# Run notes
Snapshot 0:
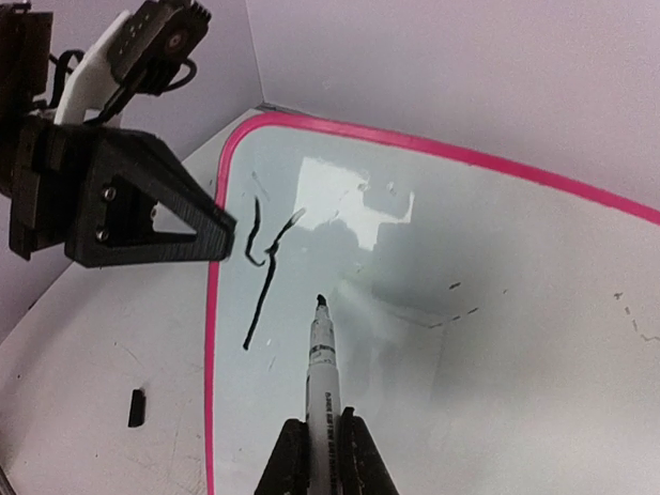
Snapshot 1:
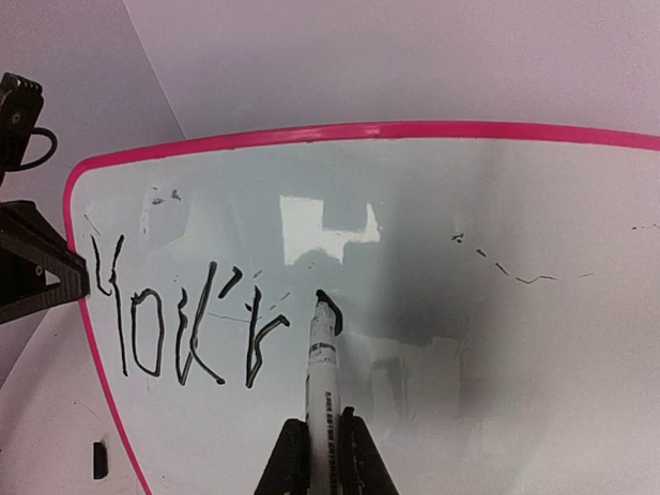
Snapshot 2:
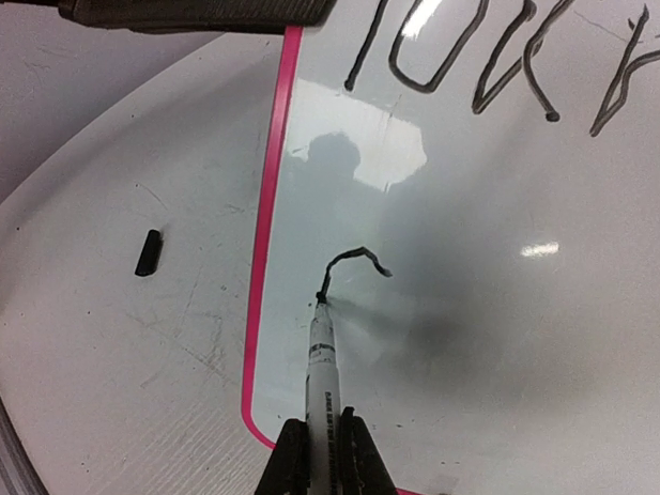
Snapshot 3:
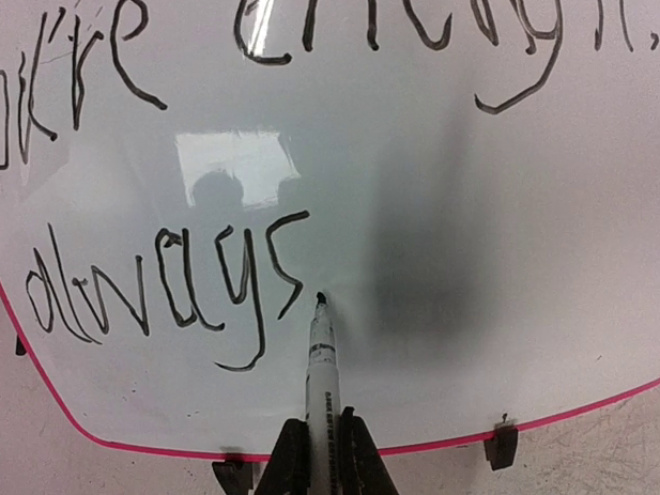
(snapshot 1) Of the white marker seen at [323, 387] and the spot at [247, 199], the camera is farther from the spot at [247, 199].
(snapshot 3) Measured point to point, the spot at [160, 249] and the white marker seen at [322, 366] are three inches apart.
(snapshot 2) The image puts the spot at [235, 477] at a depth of eight inches.
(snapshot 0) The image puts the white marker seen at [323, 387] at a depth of four inches.
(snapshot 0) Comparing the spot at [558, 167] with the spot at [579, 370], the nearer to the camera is the spot at [579, 370].
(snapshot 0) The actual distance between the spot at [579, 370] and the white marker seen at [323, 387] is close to five inches.
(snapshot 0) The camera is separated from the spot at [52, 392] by thirteen inches.
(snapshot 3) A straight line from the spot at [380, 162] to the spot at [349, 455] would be four inches long.
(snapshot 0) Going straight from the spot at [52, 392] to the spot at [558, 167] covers twenty-nine inches.
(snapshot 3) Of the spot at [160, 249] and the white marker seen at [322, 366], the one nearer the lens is the white marker seen at [322, 366].
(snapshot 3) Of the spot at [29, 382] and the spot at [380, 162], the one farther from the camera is the spot at [29, 382].
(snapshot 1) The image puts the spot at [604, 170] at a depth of four inches.
